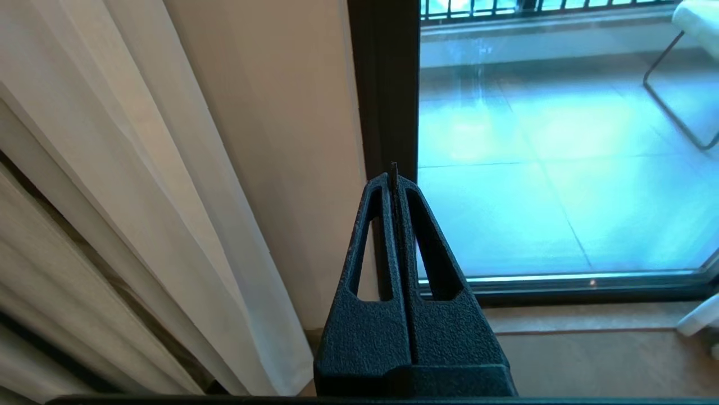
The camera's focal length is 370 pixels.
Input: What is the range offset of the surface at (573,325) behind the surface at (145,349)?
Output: Approximately 16.3 inches.
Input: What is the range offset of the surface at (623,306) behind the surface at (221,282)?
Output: Approximately 19.7 inches.
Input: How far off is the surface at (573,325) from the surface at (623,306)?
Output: My estimate is 6.7 inches.
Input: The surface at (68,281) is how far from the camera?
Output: Somewhere near 19.6 inches.
